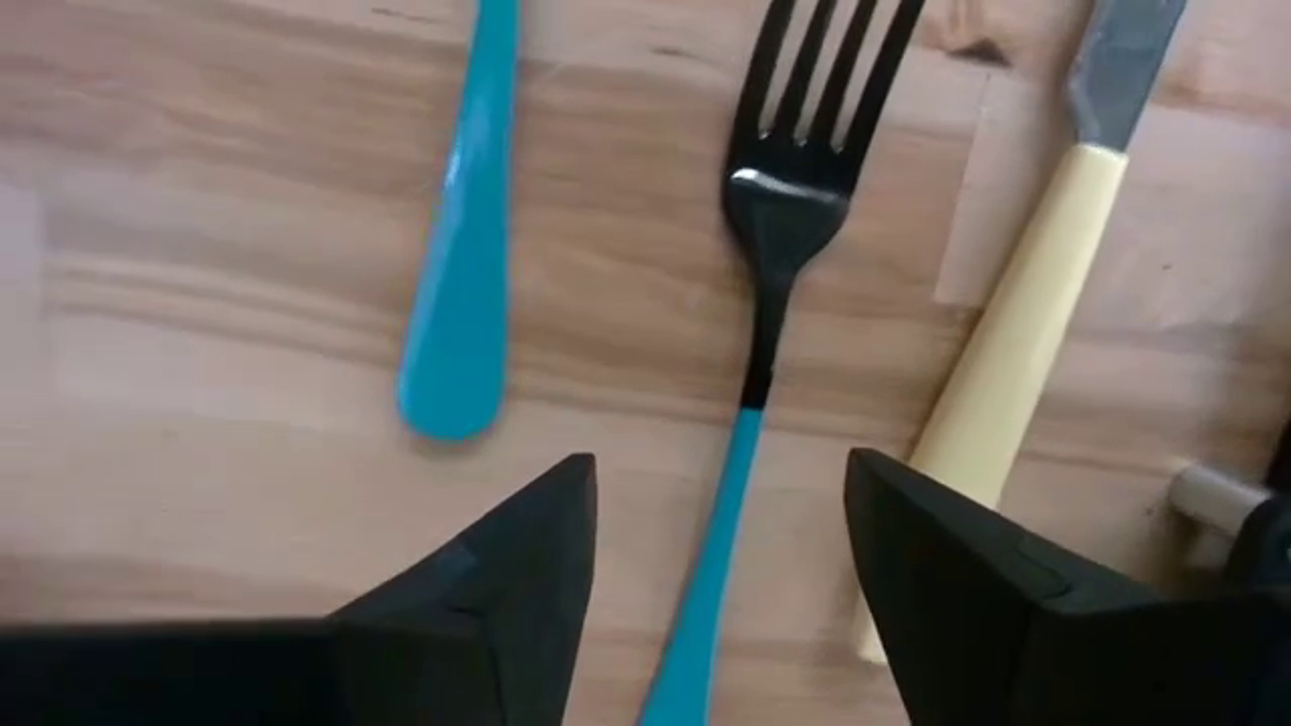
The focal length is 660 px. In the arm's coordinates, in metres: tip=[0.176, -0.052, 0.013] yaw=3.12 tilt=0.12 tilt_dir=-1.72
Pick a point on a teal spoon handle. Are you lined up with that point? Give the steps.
Teal spoon handle: at (454, 222)
Spot straight below the gripper: (710, 421)
Offset right in the picture ≈ -0.049 m
Offset up in the picture ≈ 0.040 m
Picture right, in the arm's axes = (cos(yaw), sin(yaw)) = (cos(3.12), sin(3.12)) = (-1.000, 0.022)
Picture up, in the arm's axes = (-sin(yaw), cos(yaw)) = (-0.022, -1.000)
Move = offset right · picture right + offset up · picture up = -0.049 · (-1.000, 0.022) + 0.040 · (-0.022, -1.000) = (0.048, -0.041) m
New position = tip + move = (0.176, -0.052) + (0.048, -0.041) = (0.224, -0.093) m
Length of the move = √(0.048² + (-0.041)²) = 0.063 m
Lined up (within 0.02 m)? 0.063 ≥ 0.02, so no
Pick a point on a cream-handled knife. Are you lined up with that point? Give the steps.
Cream-handled knife: at (1009, 345)
Spot straight below the gripper: (710, 421)
Offset right in the picture ≈ 0.059 m
Offset up in the picture ≈ 0.017 m
Picture right, in the arm's axes = (cos(yaw), sin(yaw)) = (cos(3.12), sin(3.12)) = (-1.000, 0.022)
Picture up, in the arm's axes = (-sin(yaw), cos(yaw)) = (-0.022, -1.000)
Move = offset right · picture right + offset up · picture up = 0.059 · (-1.000, 0.022) + 0.017 · (-0.022, -1.000) = (-0.059, -0.016) m
New position = tip + move = (0.176, -0.052) + (-0.059, -0.016) = (0.117, -0.068) m
Length of the move = √((-0.059)² + (-0.016)²) = 0.061 m
Lined up (within 0.02 m)? 0.061 ≥ 0.02, so no
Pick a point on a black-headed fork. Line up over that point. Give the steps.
Black-headed fork: at (763, 303)
Spot straight below the gripper: (710, 421)
Offset right in the picture ≈ 0.009 m
Offset up in the picture ≈ 0.025 m
Picture right, in the arm's axes = (cos(yaw), sin(yaw)) = (cos(3.12), sin(3.12)) = (-1.000, 0.022)
Picture up, in the arm's axes = (-sin(yaw), cos(yaw)) = (-0.022, -1.000)
Move = offset right · picture right + offset up · picture up = 0.009 · (-1.000, 0.022) + 0.025 · (-0.022, -1.000) = (-0.010, -0.025) m
New position = tip + move = (0.176, -0.052) + (-0.010, -0.025) = (0.166, -0.077) m
Length of the move = √((-0.010)² + (-0.025)²) = 0.027 m
Lined up before moving (within 0.02 m)? 0.027 ≥ 0.02, so no
